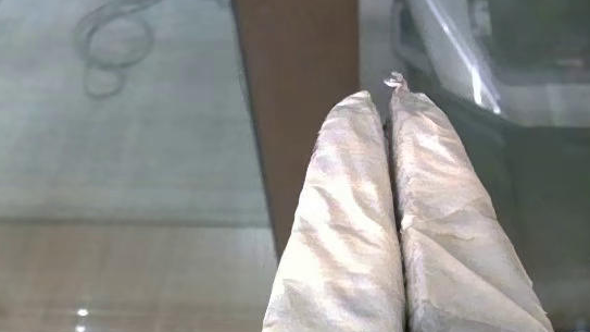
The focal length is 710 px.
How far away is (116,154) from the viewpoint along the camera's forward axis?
2.419 feet

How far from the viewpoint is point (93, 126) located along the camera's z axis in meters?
0.70

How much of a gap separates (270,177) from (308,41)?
175mm

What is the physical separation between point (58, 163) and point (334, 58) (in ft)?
1.22

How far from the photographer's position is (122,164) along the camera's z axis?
755mm

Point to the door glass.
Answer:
[578, 168]

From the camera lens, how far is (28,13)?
58.8 centimetres

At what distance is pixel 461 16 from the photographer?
0.56m

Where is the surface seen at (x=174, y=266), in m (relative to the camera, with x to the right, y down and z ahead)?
(-0.160, 0.130, 0.928)

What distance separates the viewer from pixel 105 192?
793mm

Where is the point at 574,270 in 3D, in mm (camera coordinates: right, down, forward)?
(357, 135, 910)

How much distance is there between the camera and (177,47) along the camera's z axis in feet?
2.00

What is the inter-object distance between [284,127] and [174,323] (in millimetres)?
578

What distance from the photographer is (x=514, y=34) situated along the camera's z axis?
1.908 ft
